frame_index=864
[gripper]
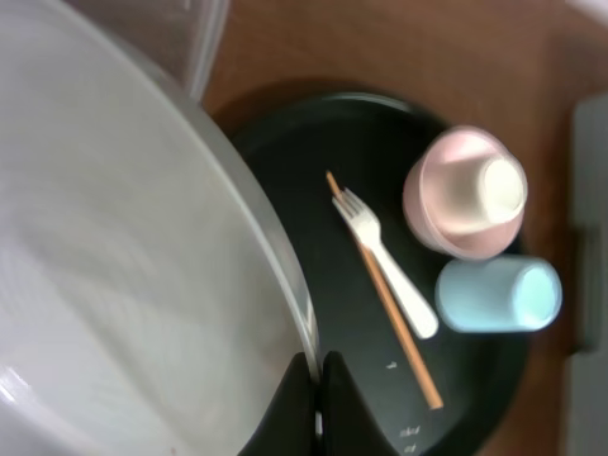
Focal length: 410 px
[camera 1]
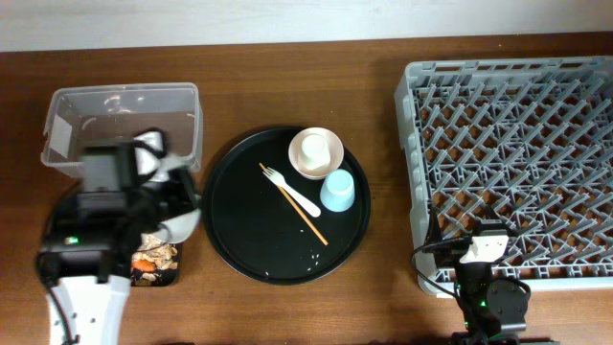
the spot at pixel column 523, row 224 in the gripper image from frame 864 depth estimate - 46 cm
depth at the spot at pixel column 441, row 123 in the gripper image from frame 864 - 41 cm
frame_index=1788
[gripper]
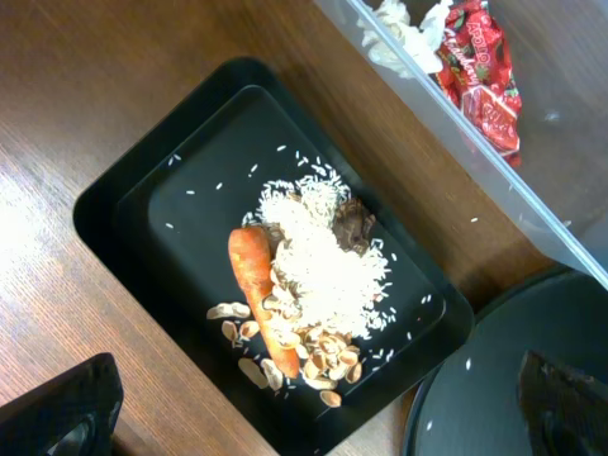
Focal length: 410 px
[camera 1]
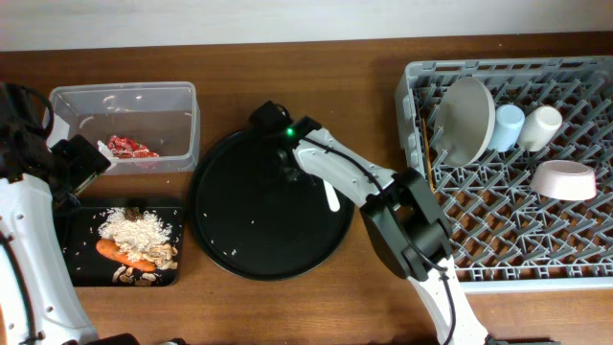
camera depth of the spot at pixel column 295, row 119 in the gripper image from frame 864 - 37 cm
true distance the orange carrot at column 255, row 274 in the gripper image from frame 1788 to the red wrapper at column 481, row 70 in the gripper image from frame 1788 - 23 cm
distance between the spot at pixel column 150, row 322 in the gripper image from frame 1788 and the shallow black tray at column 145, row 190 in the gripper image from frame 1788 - 11 cm
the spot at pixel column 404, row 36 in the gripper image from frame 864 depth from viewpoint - 43 cm
